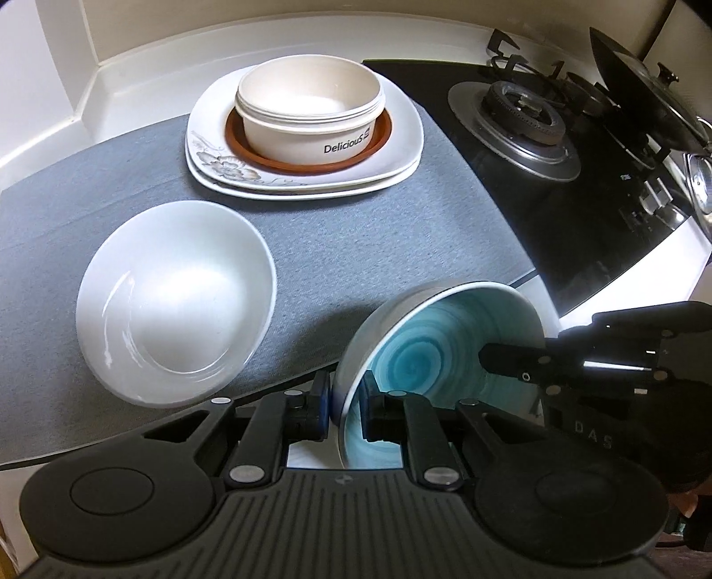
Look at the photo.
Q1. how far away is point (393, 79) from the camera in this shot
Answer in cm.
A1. 36.4cm, roughly.

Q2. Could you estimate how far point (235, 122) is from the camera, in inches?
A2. It's 9.9in away.

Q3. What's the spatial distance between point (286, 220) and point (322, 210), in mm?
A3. It comes to 28mm.

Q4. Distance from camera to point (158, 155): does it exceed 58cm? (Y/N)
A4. N

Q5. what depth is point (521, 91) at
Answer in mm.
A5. Roughly 344mm from the viewpoint.

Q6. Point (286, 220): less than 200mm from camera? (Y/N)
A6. N

